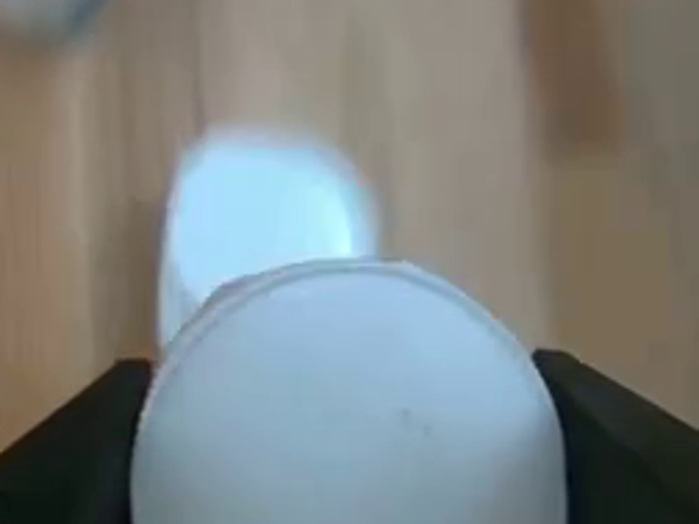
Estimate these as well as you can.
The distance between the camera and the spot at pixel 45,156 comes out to 239mm.
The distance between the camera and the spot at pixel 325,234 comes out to 169mm.
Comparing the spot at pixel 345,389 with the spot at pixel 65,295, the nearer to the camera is the spot at pixel 345,389.
